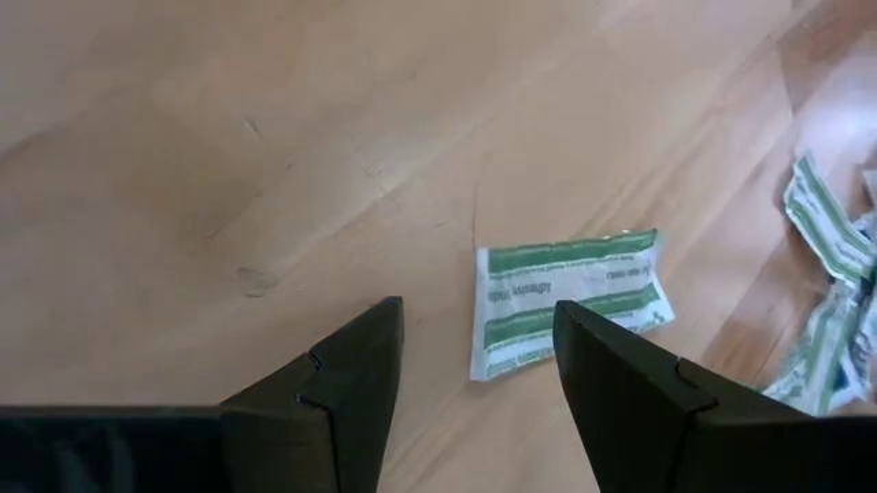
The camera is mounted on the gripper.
Which is closer to the gripper's fingertips, the green-striped bandage packet seen at 595,273 or the green-striped strip seen at 507,259? Answer in a sentence. -> The green-striped strip sits closer.
